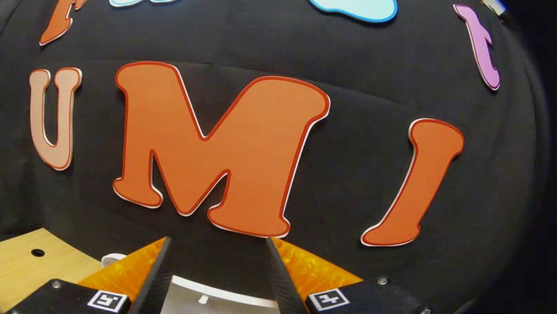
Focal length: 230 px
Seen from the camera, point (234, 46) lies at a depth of 0.289 m.
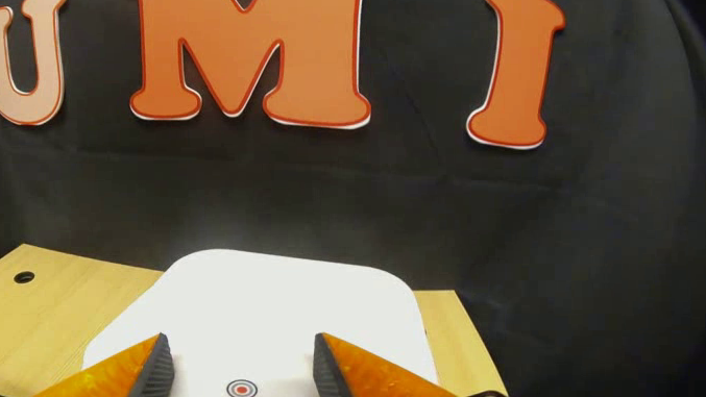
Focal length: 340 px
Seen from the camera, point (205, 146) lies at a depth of 0.453 m.
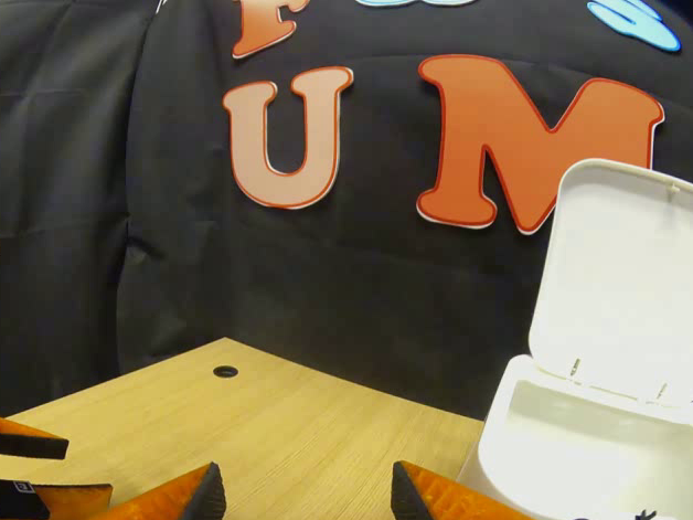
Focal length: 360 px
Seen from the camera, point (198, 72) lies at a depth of 0.662 m.
